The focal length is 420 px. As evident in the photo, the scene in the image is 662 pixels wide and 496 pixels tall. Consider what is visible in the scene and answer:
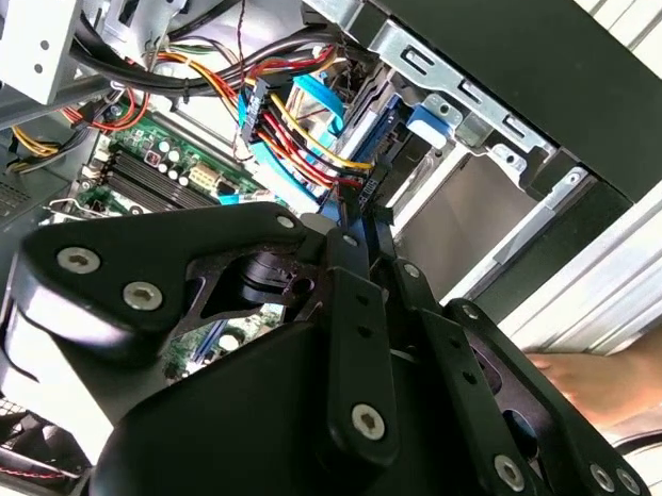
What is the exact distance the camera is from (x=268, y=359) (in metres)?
0.076

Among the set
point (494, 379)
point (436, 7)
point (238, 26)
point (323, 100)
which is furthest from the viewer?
point (238, 26)

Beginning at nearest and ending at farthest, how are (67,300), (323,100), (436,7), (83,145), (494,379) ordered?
1. (67,300)
2. (494,379)
3. (436,7)
4. (323,100)
5. (83,145)

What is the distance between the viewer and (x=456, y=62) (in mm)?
148

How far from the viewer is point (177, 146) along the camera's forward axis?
33.4 centimetres

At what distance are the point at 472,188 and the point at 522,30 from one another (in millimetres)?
154

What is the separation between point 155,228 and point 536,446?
0.310 ft

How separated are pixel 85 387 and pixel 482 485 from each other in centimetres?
6.2

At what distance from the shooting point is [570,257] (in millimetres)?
181

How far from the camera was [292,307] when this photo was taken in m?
0.116

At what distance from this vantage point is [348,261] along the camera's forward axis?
0.110 metres

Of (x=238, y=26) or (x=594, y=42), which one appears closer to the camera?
(x=594, y=42)

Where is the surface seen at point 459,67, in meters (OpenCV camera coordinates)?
(0.047, -0.066, 0.152)

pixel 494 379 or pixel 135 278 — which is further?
pixel 494 379

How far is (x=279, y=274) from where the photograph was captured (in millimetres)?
112

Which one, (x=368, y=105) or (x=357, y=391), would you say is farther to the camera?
(x=368, y=105)

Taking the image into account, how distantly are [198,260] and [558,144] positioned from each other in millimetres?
144

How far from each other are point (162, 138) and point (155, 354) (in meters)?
0.300

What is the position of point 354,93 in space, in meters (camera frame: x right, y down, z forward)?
(0.016, -0.106, 0.286)

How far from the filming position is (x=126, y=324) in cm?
6.4

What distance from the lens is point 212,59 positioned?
0.301 m

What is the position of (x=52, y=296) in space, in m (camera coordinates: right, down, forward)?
(-0.042, 0.007, 0.063)
